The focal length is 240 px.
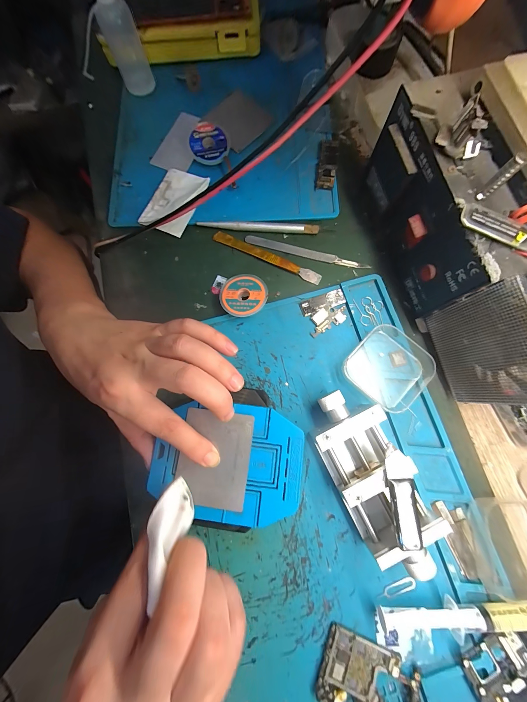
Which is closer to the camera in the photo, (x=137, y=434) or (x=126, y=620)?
(x=126, y=620)

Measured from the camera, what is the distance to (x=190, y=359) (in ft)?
0.523

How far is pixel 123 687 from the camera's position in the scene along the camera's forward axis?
0.107 meters

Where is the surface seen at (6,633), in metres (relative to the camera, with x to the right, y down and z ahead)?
(-0.245, 0.268, 0.224)

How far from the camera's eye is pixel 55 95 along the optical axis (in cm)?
57.7

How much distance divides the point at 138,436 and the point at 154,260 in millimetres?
176

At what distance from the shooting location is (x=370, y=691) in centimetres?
16.5

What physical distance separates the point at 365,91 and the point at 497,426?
364 millimetres

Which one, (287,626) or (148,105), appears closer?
(287,626)

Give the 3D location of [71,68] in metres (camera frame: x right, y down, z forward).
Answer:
(-0.434, -0.638, 0.532)

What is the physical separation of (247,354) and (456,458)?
0.653 feet

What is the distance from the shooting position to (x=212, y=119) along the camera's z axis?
0.838 ft

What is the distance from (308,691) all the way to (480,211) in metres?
0.350

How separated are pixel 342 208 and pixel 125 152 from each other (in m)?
0.254

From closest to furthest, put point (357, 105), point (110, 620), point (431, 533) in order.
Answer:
point (110, 620), point (431, 533), point (357, 105)

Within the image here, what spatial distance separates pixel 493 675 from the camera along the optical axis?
0.545 feet

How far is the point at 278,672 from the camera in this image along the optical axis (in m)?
0.174

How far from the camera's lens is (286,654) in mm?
176

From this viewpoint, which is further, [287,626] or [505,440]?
[505,440]

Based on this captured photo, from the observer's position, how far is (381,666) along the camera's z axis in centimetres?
17.0

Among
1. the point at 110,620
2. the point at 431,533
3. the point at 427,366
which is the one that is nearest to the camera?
the point at 110,620

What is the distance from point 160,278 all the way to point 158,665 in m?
0.263

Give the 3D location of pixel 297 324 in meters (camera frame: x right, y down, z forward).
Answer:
(0.033, -0.026, 0.228)
